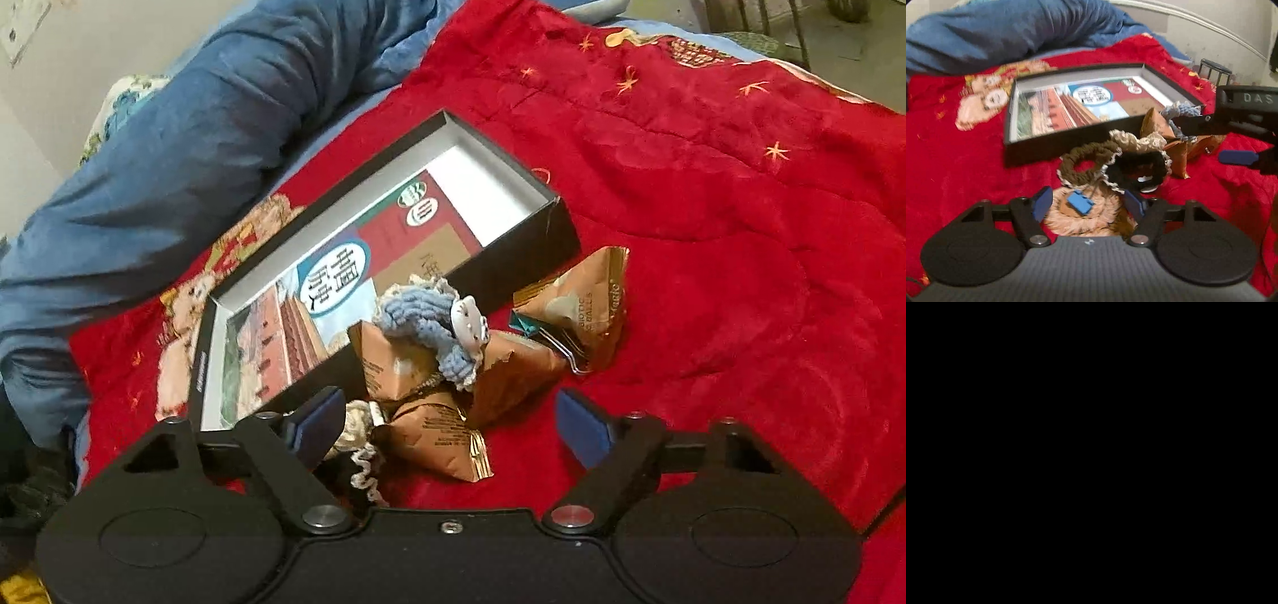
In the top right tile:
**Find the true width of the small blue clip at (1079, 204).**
1.7cm

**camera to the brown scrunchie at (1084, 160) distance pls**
21.2cm

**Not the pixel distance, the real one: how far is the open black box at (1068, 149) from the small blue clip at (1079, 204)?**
7.9cm

